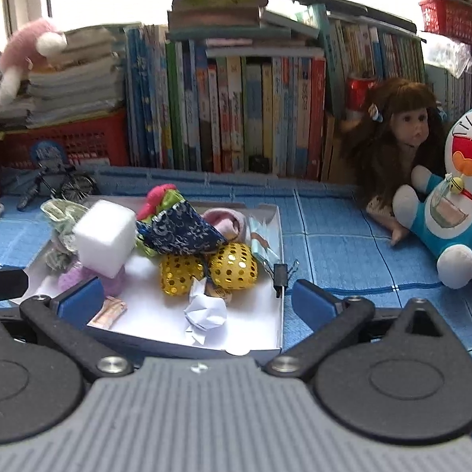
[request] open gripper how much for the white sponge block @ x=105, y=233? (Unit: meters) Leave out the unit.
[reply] 0.066
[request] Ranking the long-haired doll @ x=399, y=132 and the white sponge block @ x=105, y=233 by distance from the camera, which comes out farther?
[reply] long-haired doll
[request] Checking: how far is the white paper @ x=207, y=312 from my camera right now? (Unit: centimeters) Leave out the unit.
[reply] 26.8
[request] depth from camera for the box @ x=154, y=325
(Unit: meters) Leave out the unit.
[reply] 0.291
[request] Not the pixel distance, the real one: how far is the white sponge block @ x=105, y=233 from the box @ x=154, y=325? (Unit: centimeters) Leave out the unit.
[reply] 10.8
